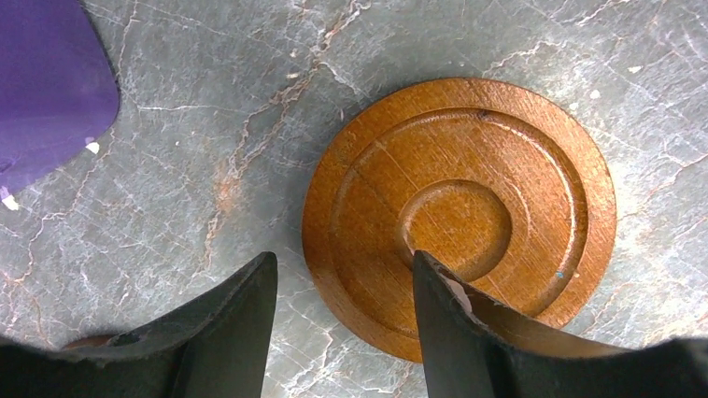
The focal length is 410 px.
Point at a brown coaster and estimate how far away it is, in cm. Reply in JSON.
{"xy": [461, 174], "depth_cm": 13.8}
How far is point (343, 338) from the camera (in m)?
0.174
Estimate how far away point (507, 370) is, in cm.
6.1
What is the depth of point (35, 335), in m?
0.191
